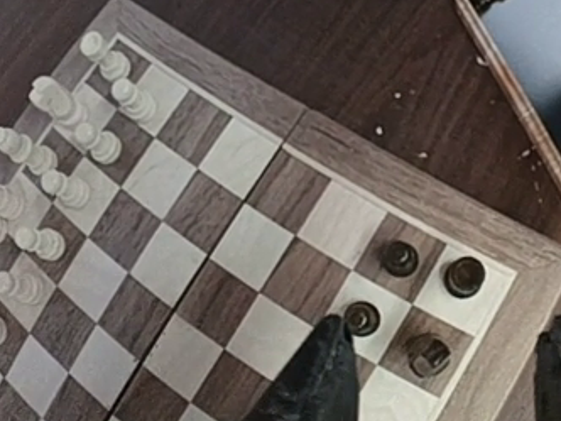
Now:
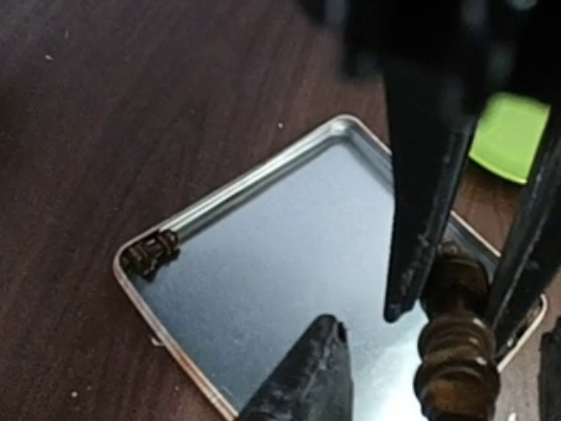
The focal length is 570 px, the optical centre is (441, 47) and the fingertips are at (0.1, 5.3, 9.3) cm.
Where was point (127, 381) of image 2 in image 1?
[449, 90]
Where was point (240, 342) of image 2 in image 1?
[559, 71]
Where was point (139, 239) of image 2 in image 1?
out of view
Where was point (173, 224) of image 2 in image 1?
out of view
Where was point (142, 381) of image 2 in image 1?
[462, 91]
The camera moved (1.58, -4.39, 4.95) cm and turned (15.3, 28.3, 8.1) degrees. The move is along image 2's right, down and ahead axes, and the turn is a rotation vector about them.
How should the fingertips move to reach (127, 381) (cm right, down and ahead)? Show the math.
Same point in image 1: (449, 90)
Lens distortion: too large to triangulate
Estimated depth ~ 20.1 cm
Right of the camera ~ -14.2 cm
Down from the camera ~ 15.1 cm
From the fingertips = (right, down, depth) - fingertips = (-14.2, 15.1, 20.1) - (0.1, 5.3, 9.3) = (-14.3, 9.8, 10.8) cm
Between the fingers? no
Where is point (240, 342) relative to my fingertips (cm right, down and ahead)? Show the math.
Same point in image 1: (559, 71)
Lens distortion: too large to triangulate
Estimated depth ~ 23.5 cm
Right of the camera ~ -9.6 cm
Down from the camera ~ 14.0 cm
From the fingertips = (right, down, depth) - fingertips = (-9.6, 14.0, 23.5) - (0.1, 5.3, 9.3) = (-9.7, 8.7, 14.2) cm
Between the fingers? no
